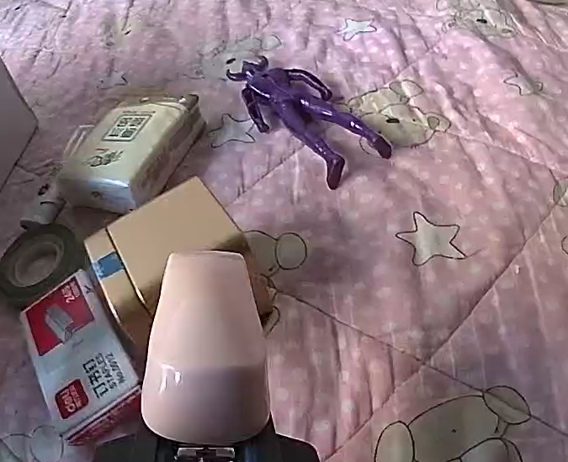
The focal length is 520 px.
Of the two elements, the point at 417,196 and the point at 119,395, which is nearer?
the point at 119,395

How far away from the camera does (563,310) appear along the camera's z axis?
18.0cm

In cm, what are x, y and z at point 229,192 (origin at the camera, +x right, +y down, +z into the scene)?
(-2.6, -1.9, 25.1)

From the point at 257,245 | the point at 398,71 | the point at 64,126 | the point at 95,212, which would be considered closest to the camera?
the point at 257,245

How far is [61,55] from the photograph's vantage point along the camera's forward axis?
15.82 inches

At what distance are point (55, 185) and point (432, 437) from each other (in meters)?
0.228

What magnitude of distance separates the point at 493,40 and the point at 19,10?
0.524 meters

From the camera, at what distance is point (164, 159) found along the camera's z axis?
0.838ft

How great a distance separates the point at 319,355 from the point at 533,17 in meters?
0.289

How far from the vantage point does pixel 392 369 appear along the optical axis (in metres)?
0.179

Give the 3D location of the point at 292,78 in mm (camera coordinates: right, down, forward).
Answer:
(6, -88, 291)

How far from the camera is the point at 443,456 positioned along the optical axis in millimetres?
155

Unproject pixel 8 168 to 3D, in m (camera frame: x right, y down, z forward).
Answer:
(-0.176, -0.043, 0.300)

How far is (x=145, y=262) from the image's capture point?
17.2 cm

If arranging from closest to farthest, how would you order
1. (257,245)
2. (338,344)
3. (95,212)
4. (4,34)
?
(338,344) → (257,245) → (95,212) → (4,34)

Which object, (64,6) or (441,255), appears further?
(64,6)

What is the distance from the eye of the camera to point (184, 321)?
0.334ft

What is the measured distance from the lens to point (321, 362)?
7.30 inches

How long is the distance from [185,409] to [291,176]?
0.565 ft

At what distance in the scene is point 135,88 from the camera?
0.335 m

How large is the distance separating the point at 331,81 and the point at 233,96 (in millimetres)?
60

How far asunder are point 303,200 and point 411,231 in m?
0.052

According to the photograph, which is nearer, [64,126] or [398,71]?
[398,71]
